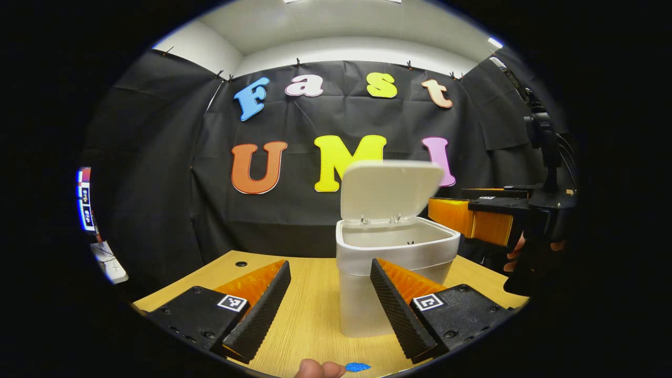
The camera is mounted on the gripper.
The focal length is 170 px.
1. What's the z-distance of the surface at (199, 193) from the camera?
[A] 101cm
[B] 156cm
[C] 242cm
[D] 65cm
D
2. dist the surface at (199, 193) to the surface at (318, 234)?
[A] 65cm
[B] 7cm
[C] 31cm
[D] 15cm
A
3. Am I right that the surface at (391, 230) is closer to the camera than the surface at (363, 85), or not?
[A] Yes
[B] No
A
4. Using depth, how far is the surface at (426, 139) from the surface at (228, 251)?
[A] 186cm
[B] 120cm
B
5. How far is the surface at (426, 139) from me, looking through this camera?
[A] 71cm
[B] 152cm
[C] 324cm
A
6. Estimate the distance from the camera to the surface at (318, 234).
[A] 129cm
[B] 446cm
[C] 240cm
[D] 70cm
D
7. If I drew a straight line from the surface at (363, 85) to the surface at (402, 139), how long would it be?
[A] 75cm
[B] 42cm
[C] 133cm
B
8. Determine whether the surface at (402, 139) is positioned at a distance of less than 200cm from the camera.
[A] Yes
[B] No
A
